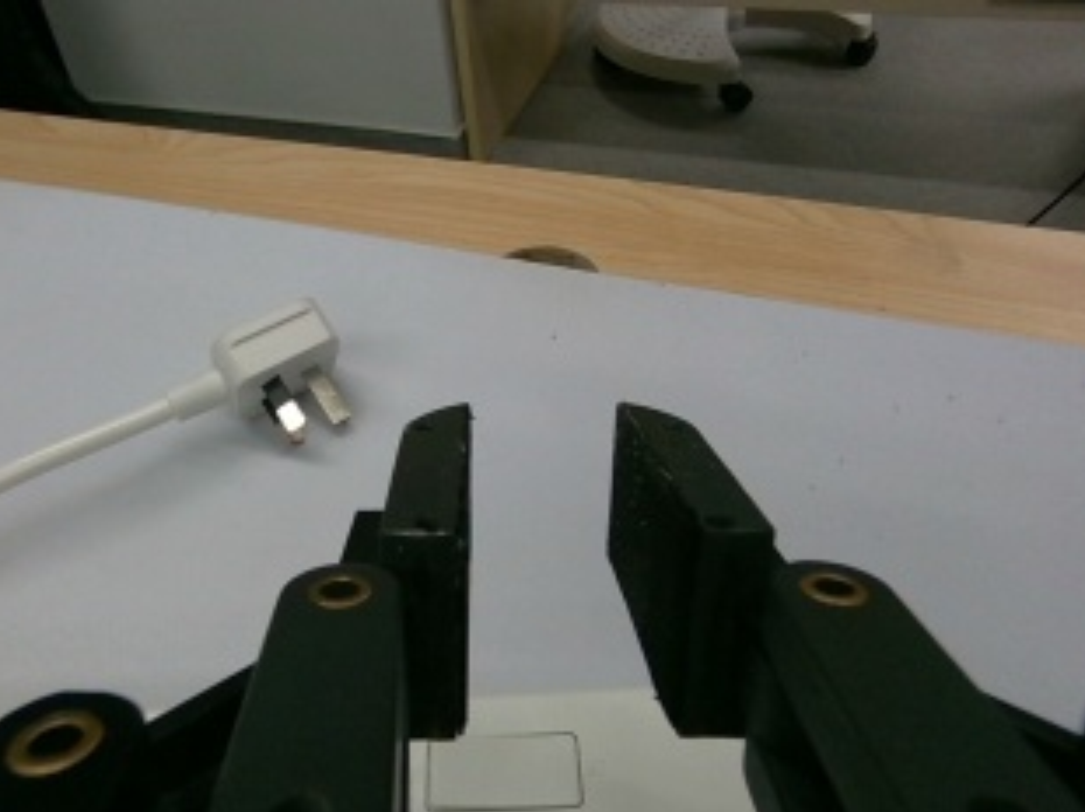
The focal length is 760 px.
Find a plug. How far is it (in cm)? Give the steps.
Location: (271, 355)
Edge pixels: (231, 402), (333, 355)
Apparent size = √((333 - 231)² + (402 - 355)²) = 112 px
True size ≈ 3.4 cm
Depth = focal length · true size / apparent size = 760 · 3.4 / 112 = 23.1 cm
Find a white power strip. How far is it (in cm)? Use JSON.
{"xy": [568, 764], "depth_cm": 14.7}
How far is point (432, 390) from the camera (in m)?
0.25
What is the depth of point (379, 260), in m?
0.31
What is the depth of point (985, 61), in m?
1.67
